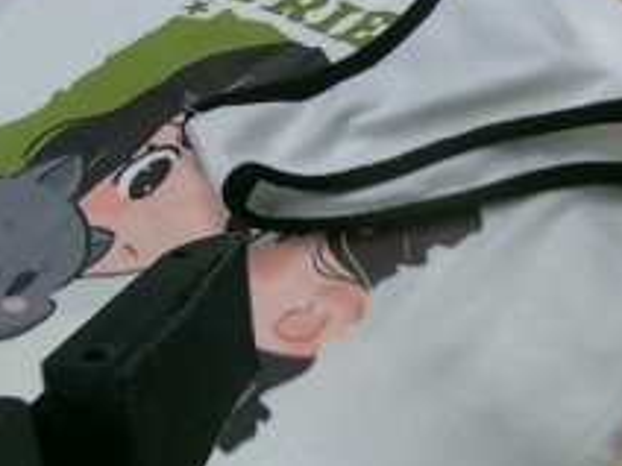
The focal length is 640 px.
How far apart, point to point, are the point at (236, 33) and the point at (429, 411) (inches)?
6.9 in.
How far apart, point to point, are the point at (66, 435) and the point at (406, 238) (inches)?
5.2 in.
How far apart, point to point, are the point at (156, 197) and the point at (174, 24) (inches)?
3.7 in.
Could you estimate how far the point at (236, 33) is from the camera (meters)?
0.266 m.
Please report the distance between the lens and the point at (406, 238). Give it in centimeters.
19.1 cm.
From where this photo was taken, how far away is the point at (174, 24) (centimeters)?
27.6 cm.
